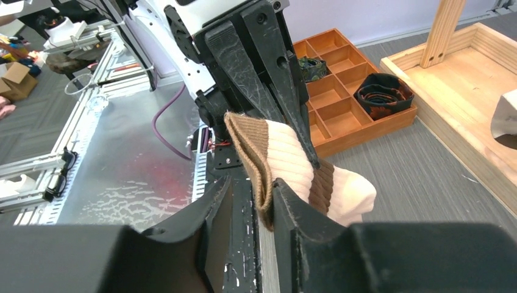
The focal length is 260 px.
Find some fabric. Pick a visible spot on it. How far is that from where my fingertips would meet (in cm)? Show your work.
Where the fingertips would meet: pixel (249, 181), depth ≈ 14.9 cm
Fabric: pixel (385, 96), depth ≈ 53.8 cm
Ahead = object depth − fingertip depth = 53.8 − 14.9 = 38.9 cm
Right of the fingertips ≈ 26.9 cm
Down from the fingertips ≈ -12.8 cm
Total distance = √(ahead² + right² + down²) = √(38.9² + 26.9² + (-12.8)²) = 49.0 cm
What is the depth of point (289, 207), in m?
0.097
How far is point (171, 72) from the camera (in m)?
0.853
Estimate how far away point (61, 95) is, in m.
2.602
